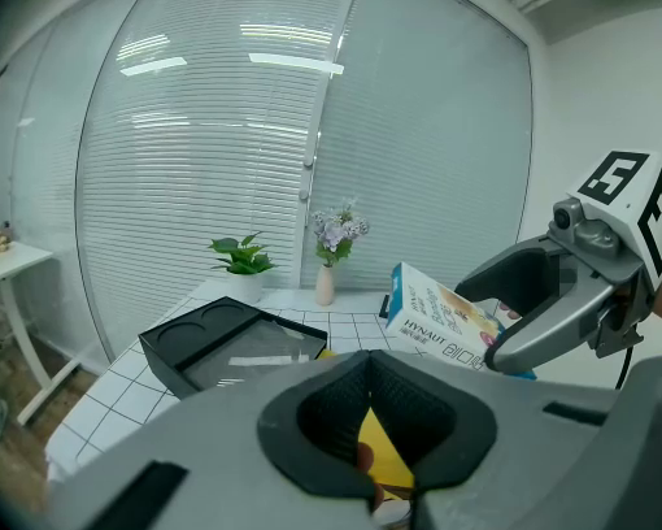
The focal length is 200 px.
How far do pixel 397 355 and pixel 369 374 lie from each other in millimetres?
19

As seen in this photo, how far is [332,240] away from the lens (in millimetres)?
467

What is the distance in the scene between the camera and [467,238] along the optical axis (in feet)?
2.428

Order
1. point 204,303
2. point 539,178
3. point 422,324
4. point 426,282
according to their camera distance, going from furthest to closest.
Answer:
point 539,178 → point 204,303 → point 426,282 → point 422,324

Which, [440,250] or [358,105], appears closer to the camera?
[358,105]

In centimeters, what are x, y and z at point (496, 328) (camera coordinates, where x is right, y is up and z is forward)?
(14.9, -6.1, 13.7)

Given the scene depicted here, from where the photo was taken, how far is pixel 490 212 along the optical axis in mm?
712

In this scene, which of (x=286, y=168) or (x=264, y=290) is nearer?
(x=286, y=168)

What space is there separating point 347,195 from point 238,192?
0.373 metres

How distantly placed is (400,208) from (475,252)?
45.4cm

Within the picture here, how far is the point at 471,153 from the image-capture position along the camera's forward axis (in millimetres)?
631

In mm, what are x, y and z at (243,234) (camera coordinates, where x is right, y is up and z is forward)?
(-305, 103, 665)

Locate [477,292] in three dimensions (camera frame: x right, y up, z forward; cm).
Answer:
(14.5, -3.0, 16.2)

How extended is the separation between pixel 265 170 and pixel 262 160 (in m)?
0.037

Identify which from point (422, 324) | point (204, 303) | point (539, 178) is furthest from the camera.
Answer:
point (539, 178)

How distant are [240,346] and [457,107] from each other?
1070 millimetres

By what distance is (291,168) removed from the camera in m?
0.614

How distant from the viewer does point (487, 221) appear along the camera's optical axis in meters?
0.724

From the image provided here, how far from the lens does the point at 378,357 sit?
9.8cm

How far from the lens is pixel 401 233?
711mm

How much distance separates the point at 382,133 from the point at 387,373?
75.0 centimetres

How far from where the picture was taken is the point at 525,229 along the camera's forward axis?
2.349 feet

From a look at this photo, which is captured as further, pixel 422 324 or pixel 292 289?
pixel 292 289
